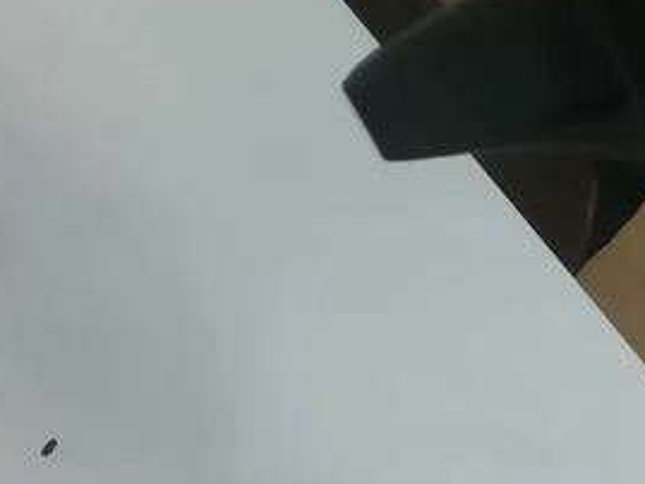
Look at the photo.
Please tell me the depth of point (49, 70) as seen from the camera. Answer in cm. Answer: 56 cm
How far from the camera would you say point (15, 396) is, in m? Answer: 0.46 m
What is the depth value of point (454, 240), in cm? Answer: 65 cm
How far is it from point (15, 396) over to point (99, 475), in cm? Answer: 4 cm
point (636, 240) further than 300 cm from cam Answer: no
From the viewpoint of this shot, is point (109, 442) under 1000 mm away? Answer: yes
